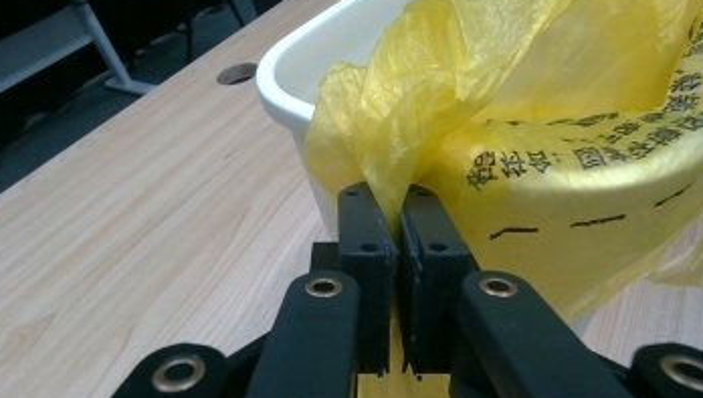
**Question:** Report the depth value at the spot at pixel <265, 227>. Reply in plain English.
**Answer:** I'd estimate 12.3 inches.

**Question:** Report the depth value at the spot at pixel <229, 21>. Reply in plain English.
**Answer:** I'd estimate 86.5 inches.

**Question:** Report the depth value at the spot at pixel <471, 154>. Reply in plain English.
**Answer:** I'd estimate 4.1 inches.

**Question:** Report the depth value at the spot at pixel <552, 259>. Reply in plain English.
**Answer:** I'd estimate 4.6 inches.

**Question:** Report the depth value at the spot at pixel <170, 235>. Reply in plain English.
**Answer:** I'd estimate 12.7 inches.

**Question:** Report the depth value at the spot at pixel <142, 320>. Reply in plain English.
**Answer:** I'd estimate 10.6 inches.

